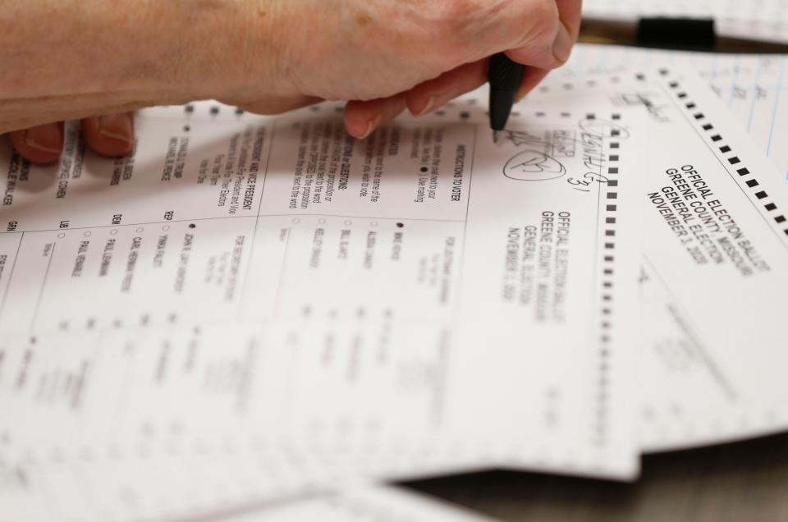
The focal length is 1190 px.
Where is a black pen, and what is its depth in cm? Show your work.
Pixel: (502, 90)
Edges: (496, 142), (506, 56)
Span in pixels = sqrt((506 - 496)^2 + (142 - 56)^2) = 87 px
True span ≈ 2.8 cm
Distance from the camera = focal length * true span / span in pixels = 1190 * 2.8 / 87 = 38.3 cm
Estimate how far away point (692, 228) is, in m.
0.362
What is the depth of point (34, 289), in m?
0.355
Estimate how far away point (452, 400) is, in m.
0.324
